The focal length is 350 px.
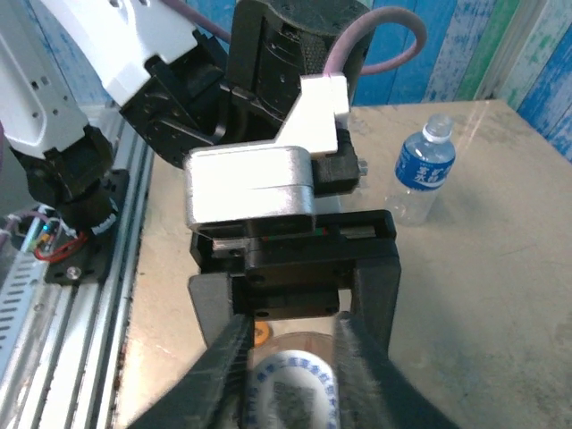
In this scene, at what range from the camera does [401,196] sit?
0.46 metres

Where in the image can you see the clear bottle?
(424,179)

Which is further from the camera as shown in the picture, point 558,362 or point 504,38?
point 504,38

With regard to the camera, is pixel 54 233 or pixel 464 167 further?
pixel 464 167

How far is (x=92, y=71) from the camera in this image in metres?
0.64

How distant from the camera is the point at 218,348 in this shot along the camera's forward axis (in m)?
0.07

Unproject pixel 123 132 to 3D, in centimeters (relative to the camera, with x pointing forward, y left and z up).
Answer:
(61.8, 28.8, 14.2)

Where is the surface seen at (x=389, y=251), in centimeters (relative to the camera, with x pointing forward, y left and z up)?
(15.6, -4.6, -1.7)

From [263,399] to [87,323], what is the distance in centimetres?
37.4

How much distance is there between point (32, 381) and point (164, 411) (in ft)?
1.30

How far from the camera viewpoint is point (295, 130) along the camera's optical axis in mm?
124

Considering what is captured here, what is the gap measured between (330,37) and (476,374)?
366 mm

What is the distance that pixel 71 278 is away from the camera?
411mm

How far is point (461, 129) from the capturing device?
66.0cm

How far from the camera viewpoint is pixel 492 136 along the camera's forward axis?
0.65 m

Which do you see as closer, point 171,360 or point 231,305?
point 231,305

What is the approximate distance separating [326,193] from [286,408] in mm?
69

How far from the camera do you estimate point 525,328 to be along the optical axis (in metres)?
0.40
